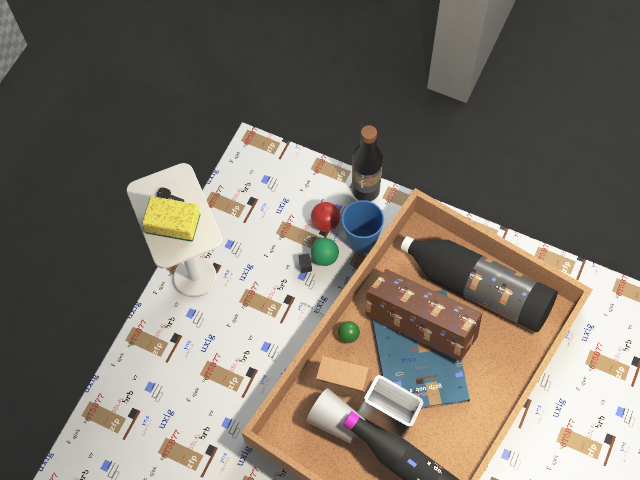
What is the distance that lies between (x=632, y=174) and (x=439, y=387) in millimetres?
1532

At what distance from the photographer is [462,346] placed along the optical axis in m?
1.811

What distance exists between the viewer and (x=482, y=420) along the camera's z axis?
1852mm

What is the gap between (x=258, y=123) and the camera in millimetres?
3204

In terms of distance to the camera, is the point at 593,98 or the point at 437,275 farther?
the point at 593,98

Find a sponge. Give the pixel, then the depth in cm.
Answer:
(171, 218), 167.7 cm

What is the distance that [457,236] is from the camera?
2.014 metres

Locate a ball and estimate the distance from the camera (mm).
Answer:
[324,251], 1948 mm

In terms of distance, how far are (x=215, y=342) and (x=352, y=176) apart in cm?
43.5

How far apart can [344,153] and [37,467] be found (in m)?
1.325

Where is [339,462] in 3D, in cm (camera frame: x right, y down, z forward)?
(3.6, 41.3, 182.2)

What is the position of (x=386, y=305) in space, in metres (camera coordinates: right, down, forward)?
(0.126, 0.124, 1.864)

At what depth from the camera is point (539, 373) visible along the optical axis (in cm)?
181.4

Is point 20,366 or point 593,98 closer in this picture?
point 20,366

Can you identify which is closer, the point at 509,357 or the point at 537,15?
the point at 509,357

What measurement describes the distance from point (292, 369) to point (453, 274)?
35.8 cm

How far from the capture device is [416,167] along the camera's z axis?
312.5 centimetres

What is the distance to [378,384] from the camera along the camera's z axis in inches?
72.44

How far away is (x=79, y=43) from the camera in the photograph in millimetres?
3350
